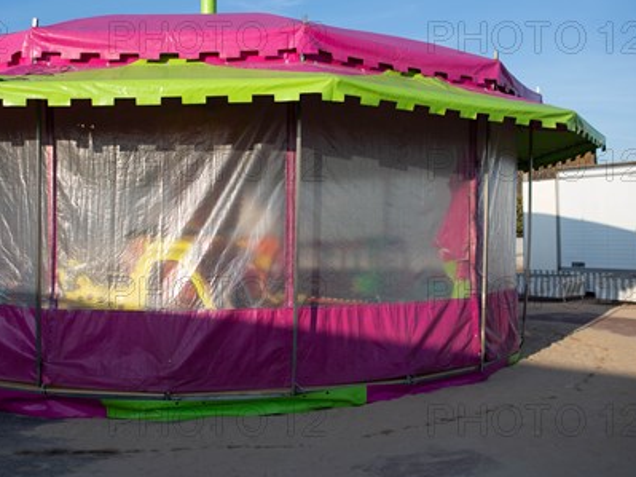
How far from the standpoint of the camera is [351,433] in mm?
6526

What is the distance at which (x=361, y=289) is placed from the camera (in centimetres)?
759

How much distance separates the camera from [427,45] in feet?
28.1

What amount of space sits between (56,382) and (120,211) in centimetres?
175

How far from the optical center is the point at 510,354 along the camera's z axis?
970cm

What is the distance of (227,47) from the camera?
733cm

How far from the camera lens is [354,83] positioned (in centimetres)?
631

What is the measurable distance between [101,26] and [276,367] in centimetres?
405

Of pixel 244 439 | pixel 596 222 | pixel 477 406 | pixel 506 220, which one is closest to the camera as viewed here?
pixel 244 439

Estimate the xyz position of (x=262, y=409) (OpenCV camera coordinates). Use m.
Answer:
(-0.53, 1.60, 7.01)

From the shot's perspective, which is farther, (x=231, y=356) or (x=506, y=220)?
(x=506, y=220)

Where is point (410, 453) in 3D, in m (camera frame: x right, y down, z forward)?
(0.73, 1.70, 6.01)

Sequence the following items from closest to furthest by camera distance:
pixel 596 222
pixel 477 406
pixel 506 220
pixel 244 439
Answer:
pixel 244 439 < pixel 477 406 < pixel 506 220 < pixel 596 222

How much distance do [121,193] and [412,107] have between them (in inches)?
113

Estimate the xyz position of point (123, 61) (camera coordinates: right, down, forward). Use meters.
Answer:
(-1.97, -1.79, 7.31)

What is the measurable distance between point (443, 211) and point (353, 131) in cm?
158

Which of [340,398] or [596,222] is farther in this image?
[596,222]

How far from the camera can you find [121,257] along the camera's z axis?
705 cm

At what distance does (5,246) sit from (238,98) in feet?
9.75

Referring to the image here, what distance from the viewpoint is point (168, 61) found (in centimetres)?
732

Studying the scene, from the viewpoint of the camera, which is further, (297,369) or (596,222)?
(596,222)

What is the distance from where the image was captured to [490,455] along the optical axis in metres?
5.96

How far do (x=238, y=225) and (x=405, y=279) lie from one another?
6.50 feet
